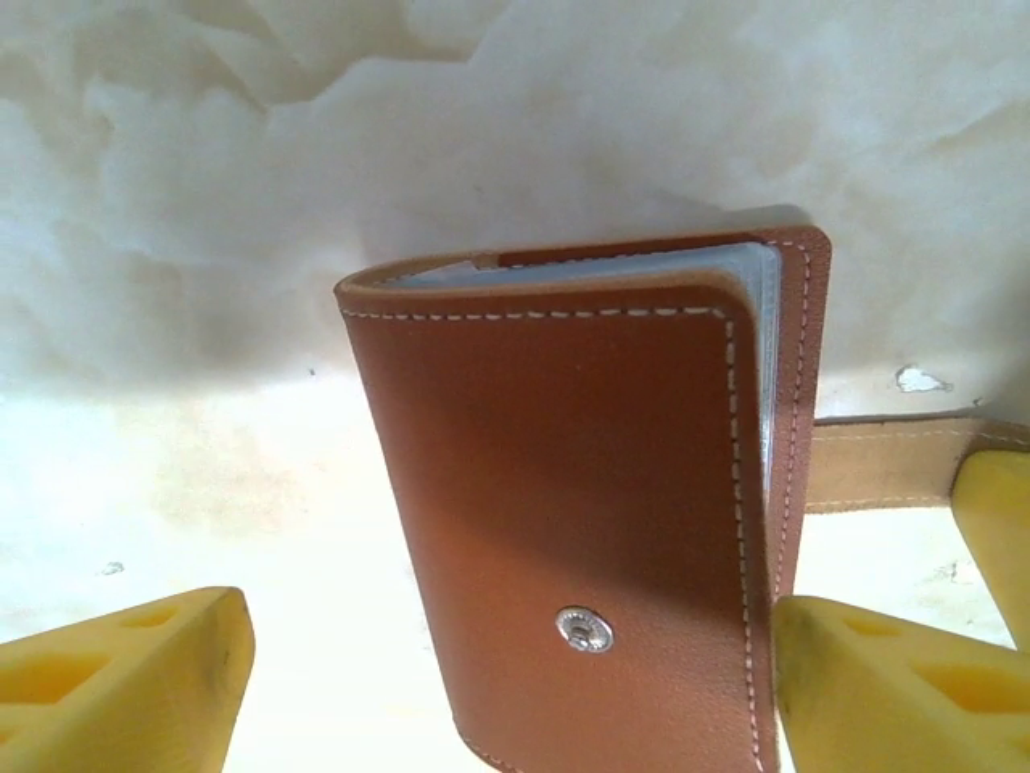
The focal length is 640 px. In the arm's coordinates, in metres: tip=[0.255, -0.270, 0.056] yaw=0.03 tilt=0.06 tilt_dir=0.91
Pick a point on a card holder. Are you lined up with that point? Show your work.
Card holder: pixel (564, 483)
Where the gripper would land: (507, 577)
Offset right in the image ≈ 0.008 m
Offset up in the image ≈ 0.021 m
Image right, in the arm's axes = (cos(yaw), sin(yaw)) = (cos(0.03), sin(0.03)) = (1.000, 0.030)
Image up, in the arm's axes = (-sin(yaw), cos(yaw)) = (-0.030, 1.000)
Move = offset right · image right + offset up · image up = 0.008 · (1.000, 0.030) + 0.021 · (-0.030, 1.000) = (0.007, 0.021) m
Target = tip + move = (0.255, -0.270) + (0.007, 0.021) = (0.262, -0.249) m
Length of the move = √(0.007² + 0.021²) = 0.022 m
Lined up (within 0.02 m)? 0.022 ≥ 0.02, so no
